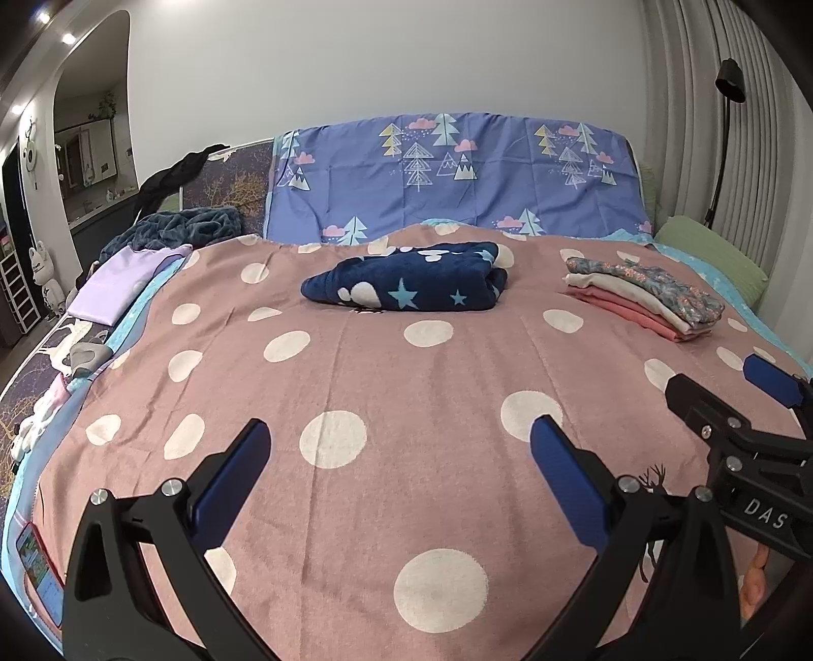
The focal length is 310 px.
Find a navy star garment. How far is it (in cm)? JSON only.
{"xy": [406, 285], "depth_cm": 52.4}
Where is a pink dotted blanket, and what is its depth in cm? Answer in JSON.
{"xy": [406, 387], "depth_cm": 34.6}
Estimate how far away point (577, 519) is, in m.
0.07
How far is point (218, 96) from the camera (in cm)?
93.6
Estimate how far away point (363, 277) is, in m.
0.56
